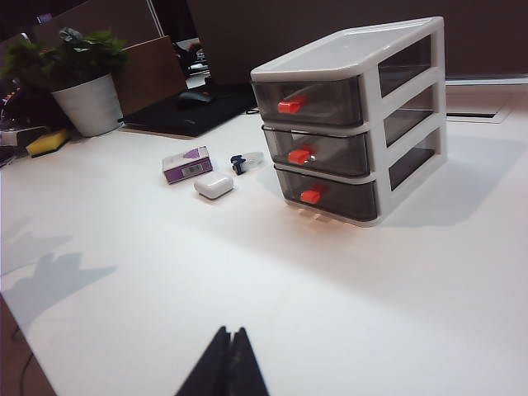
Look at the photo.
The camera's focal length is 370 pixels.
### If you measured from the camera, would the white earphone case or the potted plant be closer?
white earphone case

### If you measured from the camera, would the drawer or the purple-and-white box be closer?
drawer

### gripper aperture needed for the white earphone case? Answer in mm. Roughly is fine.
48

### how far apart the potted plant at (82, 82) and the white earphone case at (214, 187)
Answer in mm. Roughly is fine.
678

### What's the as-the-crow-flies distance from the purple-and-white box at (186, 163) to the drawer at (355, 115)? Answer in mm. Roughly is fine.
337

